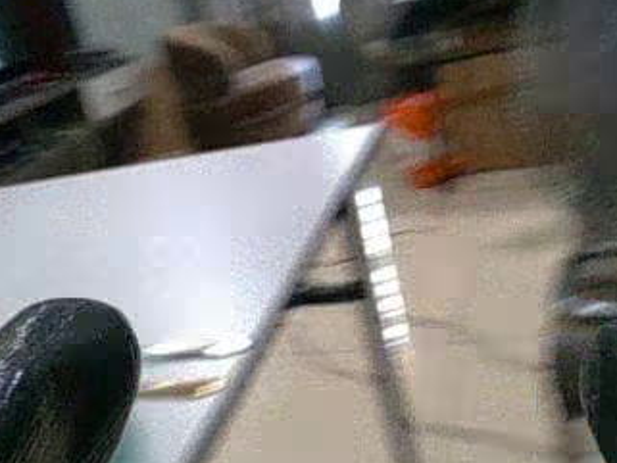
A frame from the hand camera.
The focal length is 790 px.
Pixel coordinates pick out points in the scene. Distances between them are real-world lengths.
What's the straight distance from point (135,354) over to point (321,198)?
~74.5 centimeters
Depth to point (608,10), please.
~90.4 centimeters
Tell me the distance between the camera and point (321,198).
~84.6 centimeters
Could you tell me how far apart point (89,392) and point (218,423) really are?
~43.7 centimeters
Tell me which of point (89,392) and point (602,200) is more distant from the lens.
point (602,200)
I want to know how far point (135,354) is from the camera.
~10.3 centimeters
